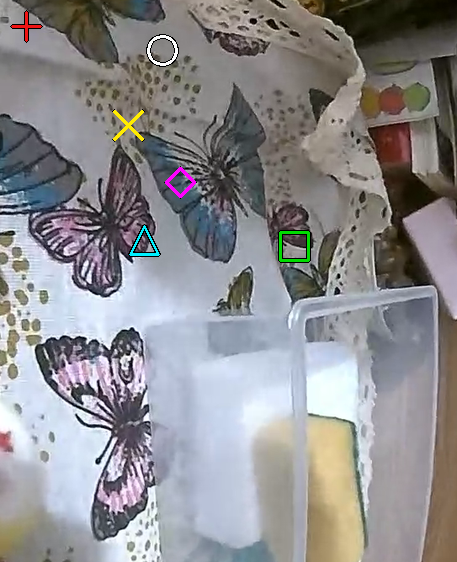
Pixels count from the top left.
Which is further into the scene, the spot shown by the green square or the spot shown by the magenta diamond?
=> the spot shown by the green square
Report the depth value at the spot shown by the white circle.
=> about 8.2 inches
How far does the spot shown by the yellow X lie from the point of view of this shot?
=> about 7.5 inches
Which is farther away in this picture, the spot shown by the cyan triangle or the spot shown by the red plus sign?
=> the spot shown by the cyan triangle
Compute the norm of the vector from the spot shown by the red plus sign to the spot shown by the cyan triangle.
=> about 3.6 inches
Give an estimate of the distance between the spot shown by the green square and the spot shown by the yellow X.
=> about 5.1 inches
